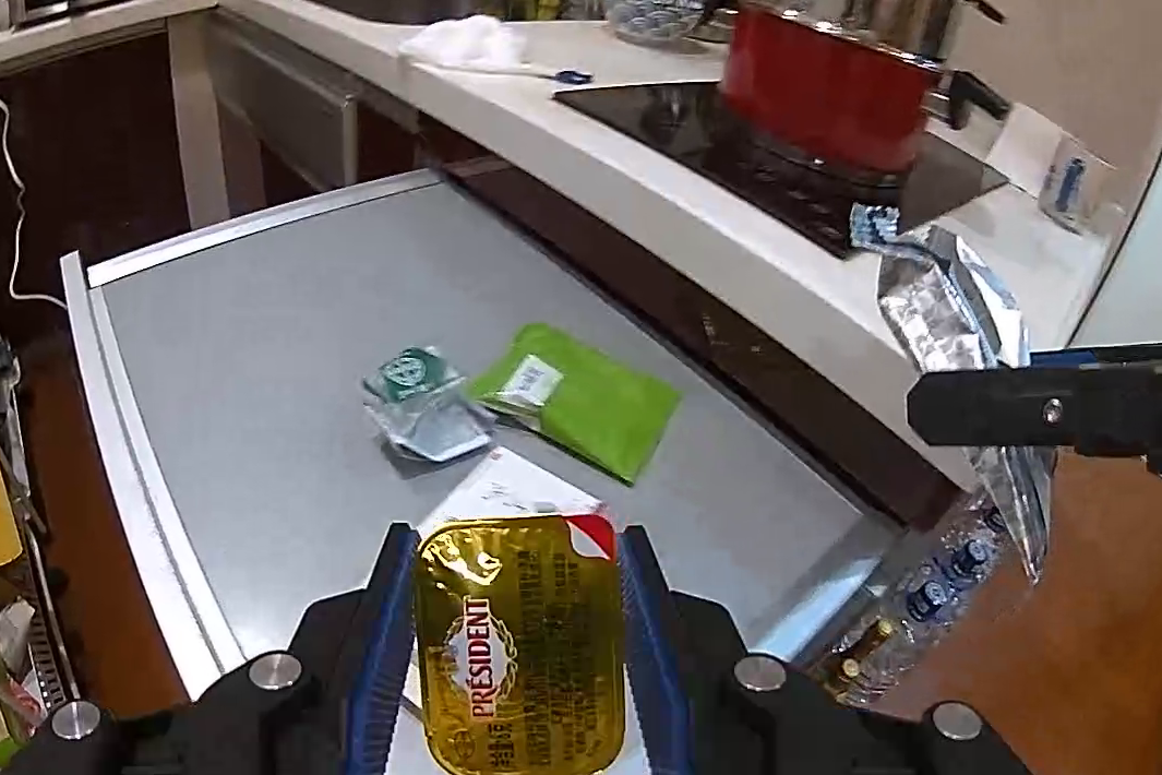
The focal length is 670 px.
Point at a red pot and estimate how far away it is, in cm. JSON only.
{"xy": [845, 103], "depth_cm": 43.7}
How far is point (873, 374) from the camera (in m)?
0.32
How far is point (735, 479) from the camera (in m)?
0.39
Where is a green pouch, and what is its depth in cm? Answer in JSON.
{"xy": [589, 403], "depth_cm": 41.0}
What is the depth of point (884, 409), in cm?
32.3
